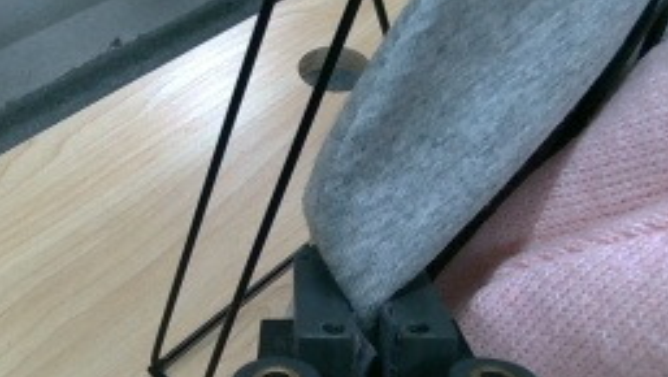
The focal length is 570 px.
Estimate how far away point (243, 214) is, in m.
0.302
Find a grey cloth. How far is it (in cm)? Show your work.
Location: (513, 27)
Endpoints: (399, 20), (542, 141)
Size in the image = √((542 − 399)² + (141 − 20)²) = 187 px
Actual size ≈ 3.1 cm
Depth = focal length × actual size ÷ size in the image = 570 × 3.1 ÷ 187 = 9.4 cm
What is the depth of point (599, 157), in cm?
10.3
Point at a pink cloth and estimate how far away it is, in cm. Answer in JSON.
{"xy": [648, 276], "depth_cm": 9.0}
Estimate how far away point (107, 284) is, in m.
0.276
